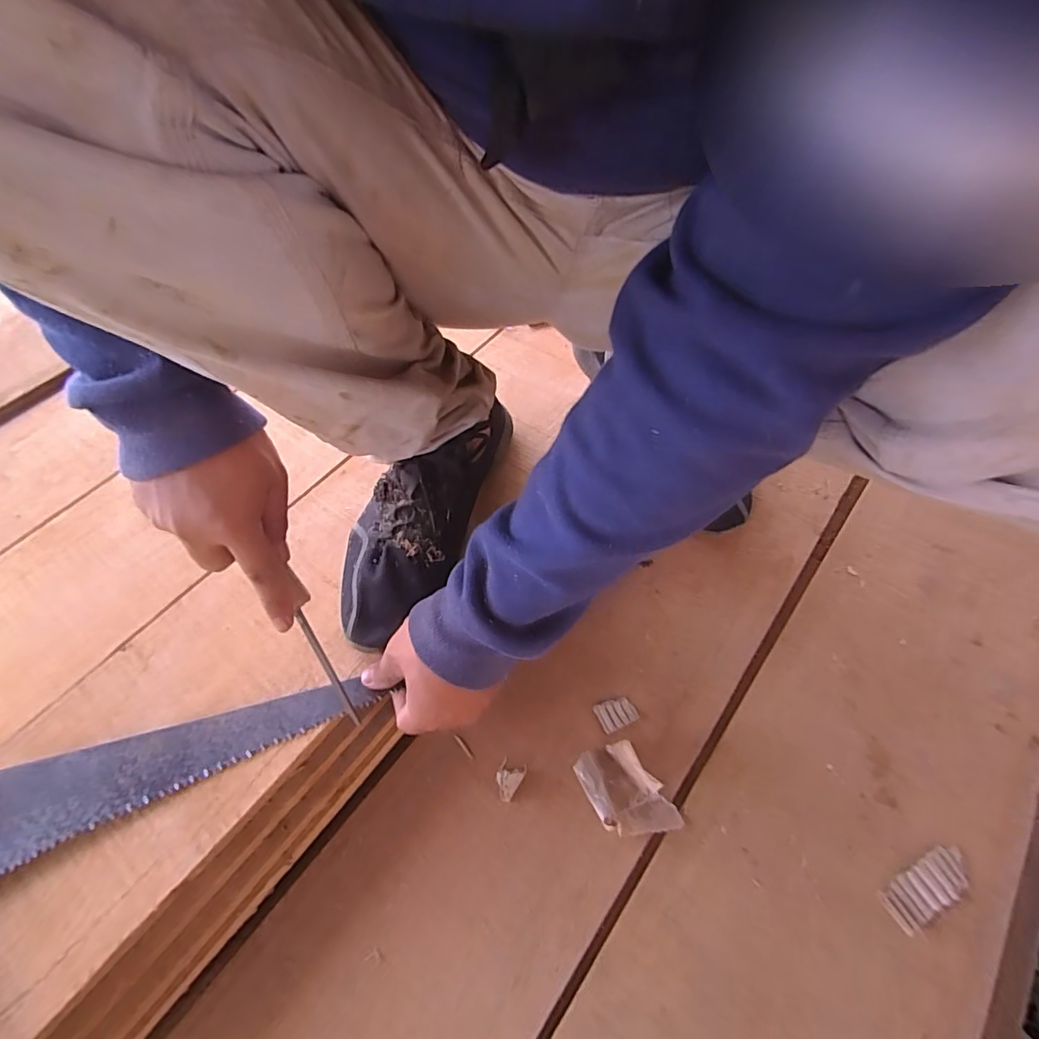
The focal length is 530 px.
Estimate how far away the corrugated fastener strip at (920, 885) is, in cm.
35.0
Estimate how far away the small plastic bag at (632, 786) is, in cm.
38.7
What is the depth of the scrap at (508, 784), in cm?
40.5
